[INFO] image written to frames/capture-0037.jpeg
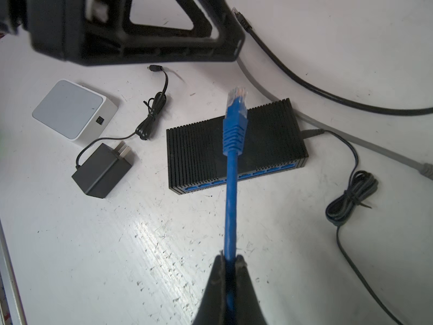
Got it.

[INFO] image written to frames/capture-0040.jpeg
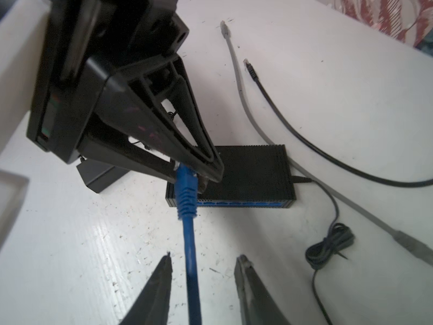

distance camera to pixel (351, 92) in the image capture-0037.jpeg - 20.3 cm
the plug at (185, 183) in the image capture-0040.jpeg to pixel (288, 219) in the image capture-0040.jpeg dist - 15.5 cm
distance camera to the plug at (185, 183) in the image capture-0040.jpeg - 10.5 cm
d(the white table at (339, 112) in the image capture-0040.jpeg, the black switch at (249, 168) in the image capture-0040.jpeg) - 18.3 cm
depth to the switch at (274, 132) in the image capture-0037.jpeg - 18.0 cm
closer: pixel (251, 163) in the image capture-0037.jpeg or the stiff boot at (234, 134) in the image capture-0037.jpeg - the stiff boot at (234, 134) in the image capture-0037.jpeg
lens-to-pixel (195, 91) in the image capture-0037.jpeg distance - 25.4 cm
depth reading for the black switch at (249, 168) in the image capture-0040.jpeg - 21.3 cm
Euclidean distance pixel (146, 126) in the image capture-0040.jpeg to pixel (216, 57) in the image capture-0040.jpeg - 32.2 cm
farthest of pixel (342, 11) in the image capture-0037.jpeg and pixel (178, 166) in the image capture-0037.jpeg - pixel (342, 11) in the image capture-0037.jpeg
